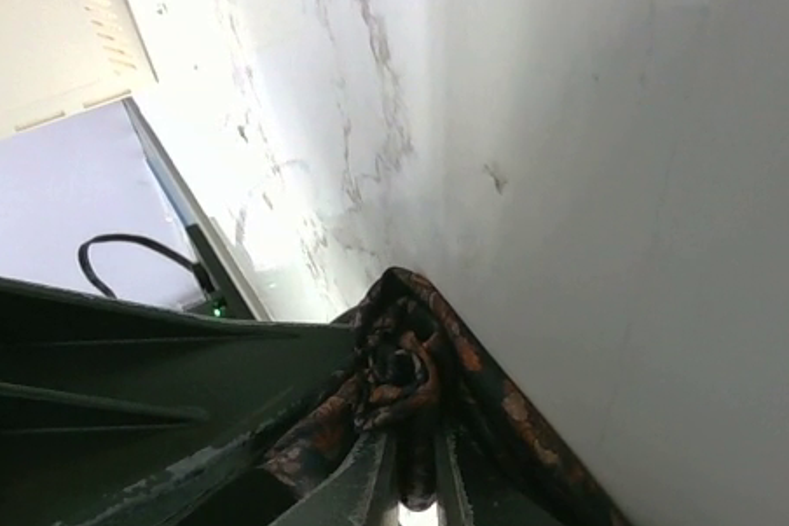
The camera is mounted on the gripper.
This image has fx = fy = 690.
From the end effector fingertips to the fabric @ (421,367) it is 2.2 cm.
